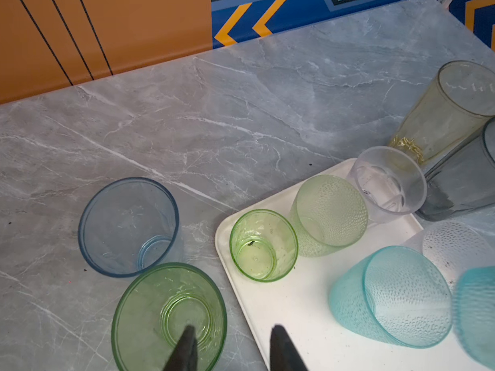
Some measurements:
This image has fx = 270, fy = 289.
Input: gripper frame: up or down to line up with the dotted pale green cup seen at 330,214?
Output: The gripper should go down.
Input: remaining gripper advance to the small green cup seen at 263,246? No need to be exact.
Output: 227 mm along the approach axis.
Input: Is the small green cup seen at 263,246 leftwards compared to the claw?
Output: no
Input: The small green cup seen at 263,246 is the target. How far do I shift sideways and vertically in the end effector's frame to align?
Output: The gripper should go 41 mm right and 139 mm down.
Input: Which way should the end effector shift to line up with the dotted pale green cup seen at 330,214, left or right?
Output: The dotted pale green cup seen at 330,214? right.
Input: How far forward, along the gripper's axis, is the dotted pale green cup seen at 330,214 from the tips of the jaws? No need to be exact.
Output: Approx. 179 mm.
